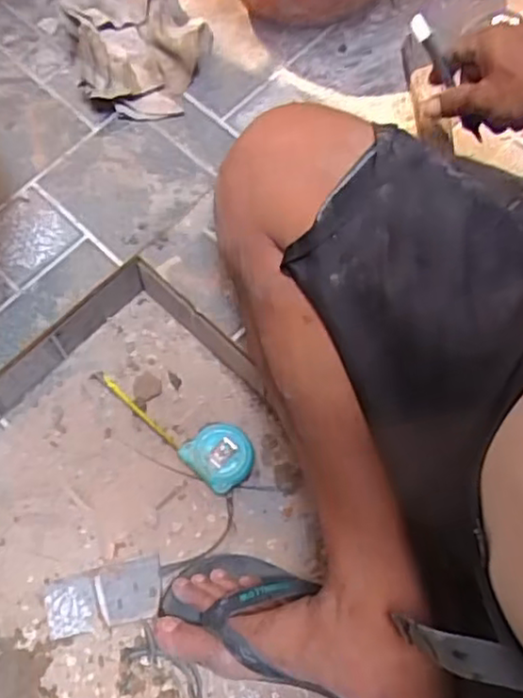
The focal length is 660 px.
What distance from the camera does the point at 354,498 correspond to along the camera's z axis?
51.9 centimetres

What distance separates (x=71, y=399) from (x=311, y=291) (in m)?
0.335

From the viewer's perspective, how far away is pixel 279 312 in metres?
0.535

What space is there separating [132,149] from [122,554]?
451 mm

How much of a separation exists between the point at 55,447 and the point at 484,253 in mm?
469

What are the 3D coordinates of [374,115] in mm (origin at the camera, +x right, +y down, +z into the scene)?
(123, -266, 821)

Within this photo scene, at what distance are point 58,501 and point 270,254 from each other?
1.168ft

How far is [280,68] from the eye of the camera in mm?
828

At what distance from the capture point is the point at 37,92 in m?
0.789

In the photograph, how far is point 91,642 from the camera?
62.7 cm

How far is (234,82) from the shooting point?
0.812 m

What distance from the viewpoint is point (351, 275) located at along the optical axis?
1.695ft

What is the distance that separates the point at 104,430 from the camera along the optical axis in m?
0.717

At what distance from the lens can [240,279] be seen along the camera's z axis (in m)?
0.553

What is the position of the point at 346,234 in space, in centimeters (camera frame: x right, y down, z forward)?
(5.8, -8.2, 51.7)

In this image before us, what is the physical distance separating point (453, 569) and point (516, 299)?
199 millimetres

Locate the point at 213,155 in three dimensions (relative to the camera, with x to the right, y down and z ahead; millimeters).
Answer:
(-61, -213, 766)

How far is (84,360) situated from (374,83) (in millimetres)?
466
